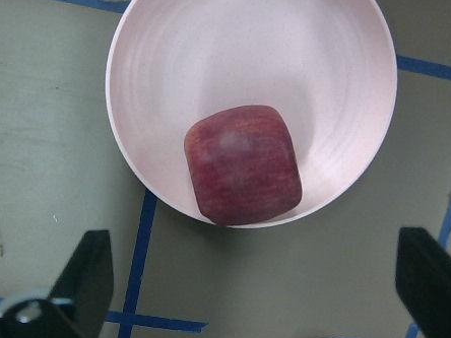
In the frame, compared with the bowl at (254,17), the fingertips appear lower.
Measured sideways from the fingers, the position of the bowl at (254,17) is 0.009 m to the right.
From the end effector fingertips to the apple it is 0.126 m.
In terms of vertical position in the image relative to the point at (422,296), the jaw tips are further up.
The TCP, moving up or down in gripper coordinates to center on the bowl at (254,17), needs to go 0.077 m up.
